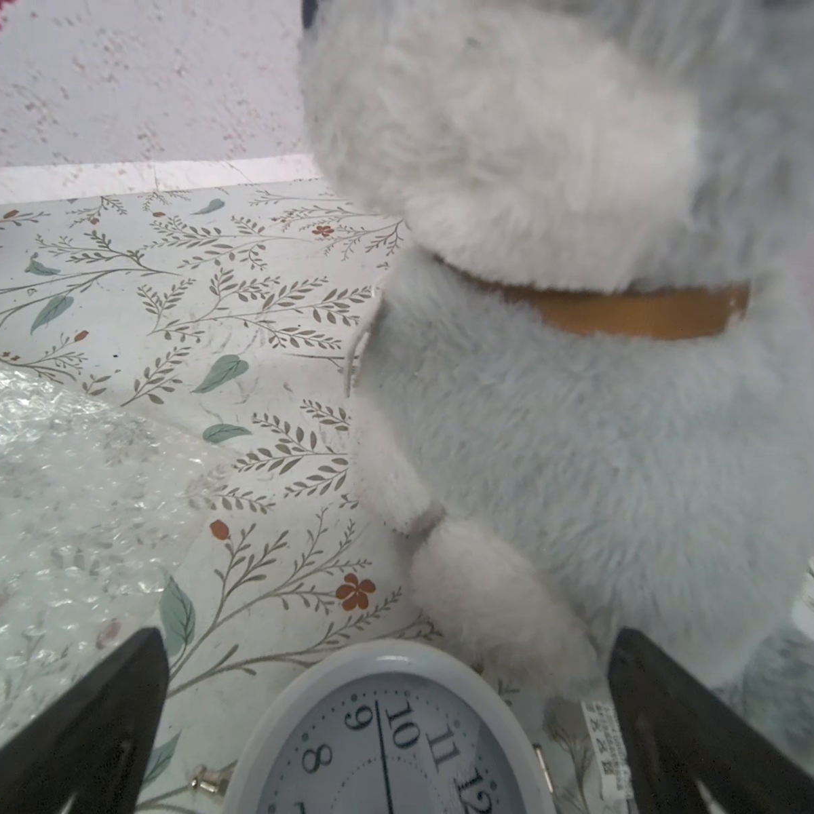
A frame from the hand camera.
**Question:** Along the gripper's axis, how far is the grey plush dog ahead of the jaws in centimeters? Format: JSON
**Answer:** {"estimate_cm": 0.9}

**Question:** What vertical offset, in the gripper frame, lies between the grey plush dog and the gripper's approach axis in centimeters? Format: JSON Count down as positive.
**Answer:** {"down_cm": -8.8}

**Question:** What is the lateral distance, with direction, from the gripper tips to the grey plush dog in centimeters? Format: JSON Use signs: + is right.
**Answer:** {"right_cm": 3.0}

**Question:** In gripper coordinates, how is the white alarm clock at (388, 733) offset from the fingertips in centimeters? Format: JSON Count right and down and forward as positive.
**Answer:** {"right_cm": -0.1, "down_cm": 4.4, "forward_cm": 1.1}

